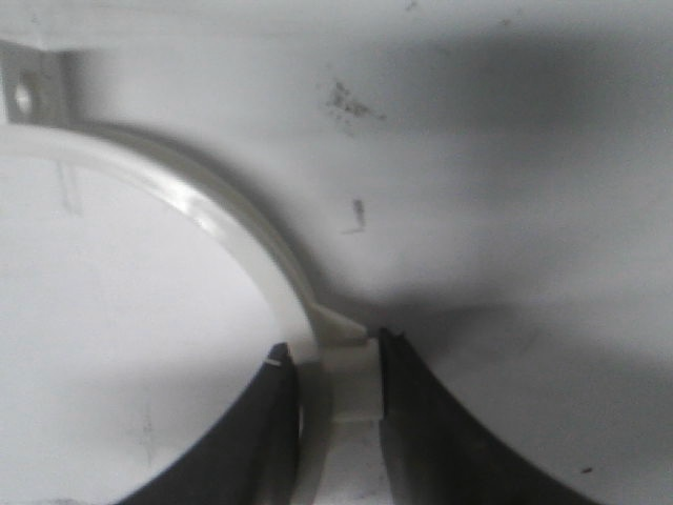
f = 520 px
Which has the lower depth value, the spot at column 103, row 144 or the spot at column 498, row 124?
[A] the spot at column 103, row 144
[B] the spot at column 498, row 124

A

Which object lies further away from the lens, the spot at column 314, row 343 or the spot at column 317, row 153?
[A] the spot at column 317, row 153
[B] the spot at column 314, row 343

A

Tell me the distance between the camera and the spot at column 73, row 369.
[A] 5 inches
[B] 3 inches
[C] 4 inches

A

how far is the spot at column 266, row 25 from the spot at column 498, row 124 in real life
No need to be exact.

2 inches.

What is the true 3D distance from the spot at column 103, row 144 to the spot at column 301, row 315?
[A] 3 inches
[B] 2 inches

B

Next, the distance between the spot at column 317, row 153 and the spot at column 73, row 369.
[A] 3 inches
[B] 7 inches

A

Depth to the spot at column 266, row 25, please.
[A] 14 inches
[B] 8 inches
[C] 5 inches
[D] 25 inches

C

